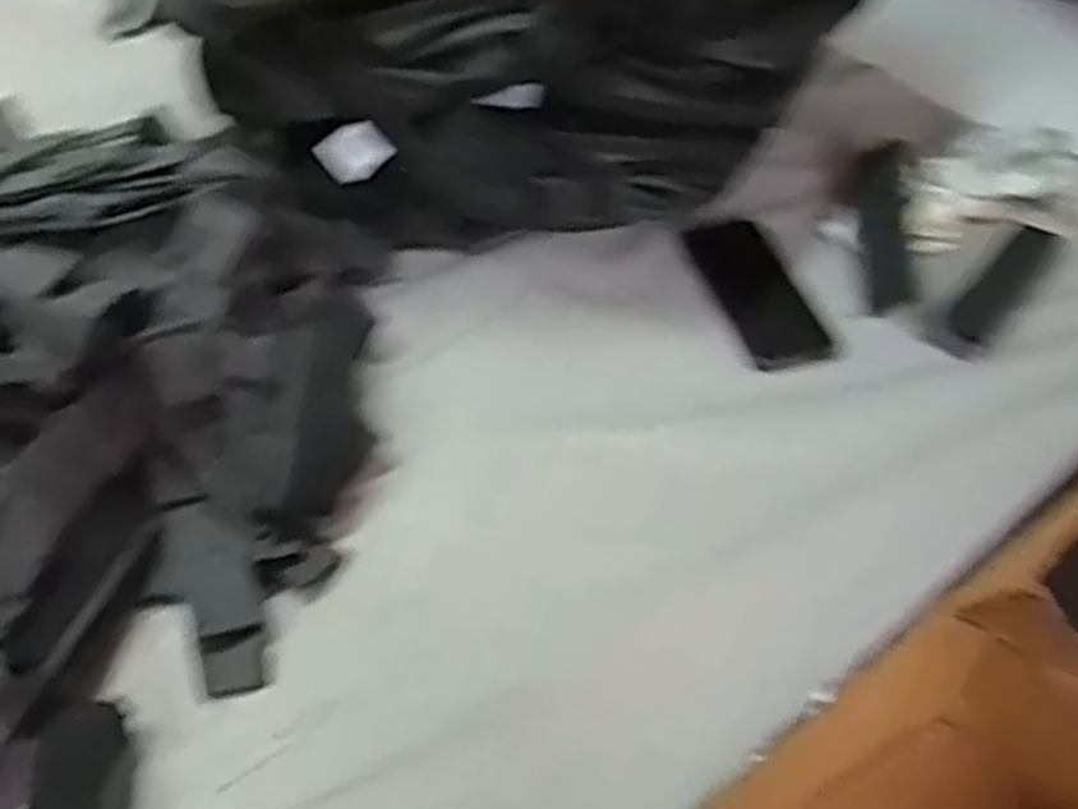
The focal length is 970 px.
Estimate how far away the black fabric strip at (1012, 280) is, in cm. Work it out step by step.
Opposite edges: (1057, 233), (958, 344)
Physical size ≈ 12.1 cm
Apparent size = sqrt((1057 - 958)^2 + (344 - 233)^2) = 149 px
Depth = focal length * physical size / apparent size = 970 * 12.1 / 149 = 78.8 cm
